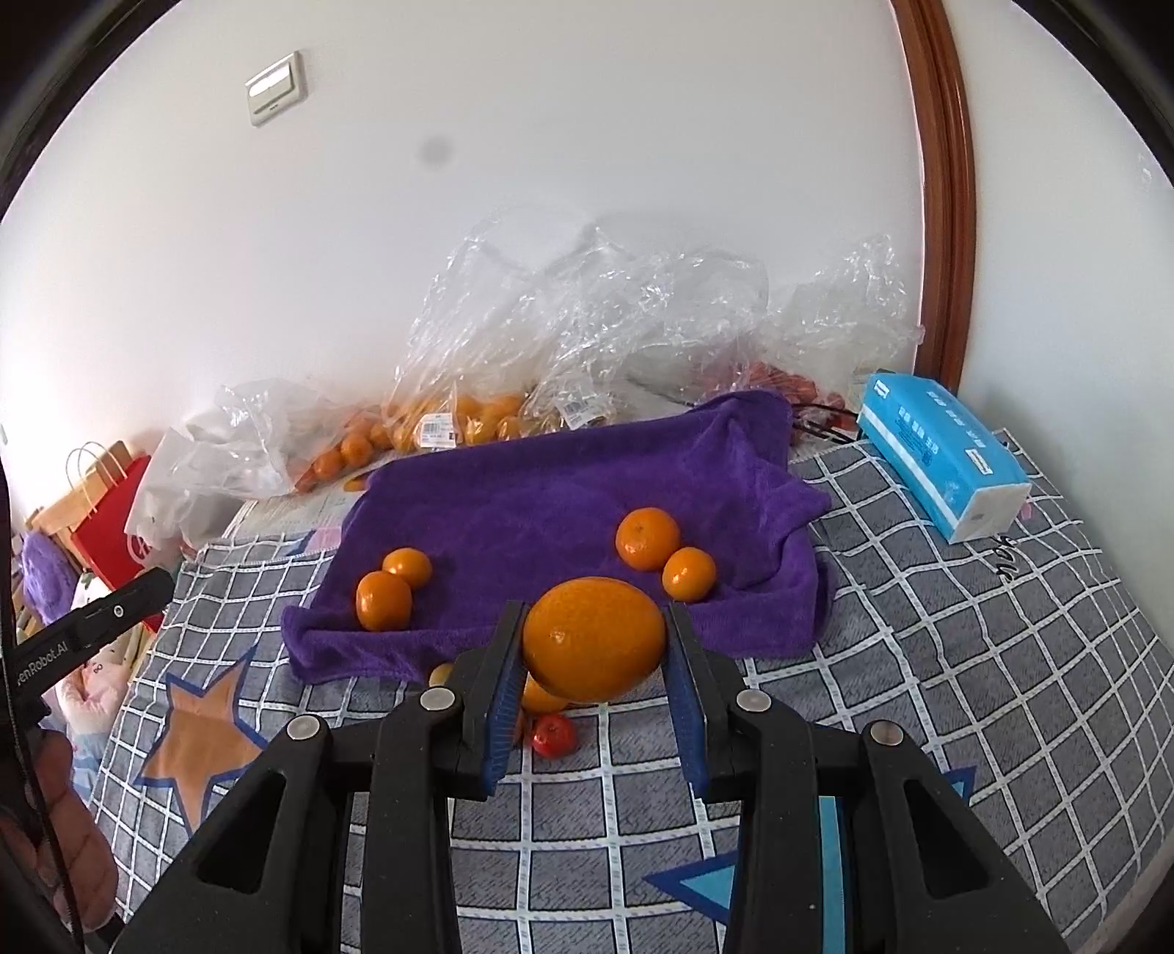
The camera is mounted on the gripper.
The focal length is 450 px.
Question: To widen the gap between the blue tissue pack and the big orange @ (593, 637) by nudging only the big orange @ (593, 637), which side of the big orange @ (593, 637) do you touch, right or left, in the camera's view?
Answer: right

Question: Going straight to the blue tissue pack from the big orange @ (593, 637), does the wrist move toward the image's left or right side?
Answer: right

Question: Which of the big orange @ (593, 637) or the blue tissue pack could a straight wire from the camera reach using the shorter length?
Answer: the big orange

Question: If the big orange @ (593, 637) is ranked as less distant from the camera than the blue tissue pack, is that ranking wrong or correct?
Answer: correct

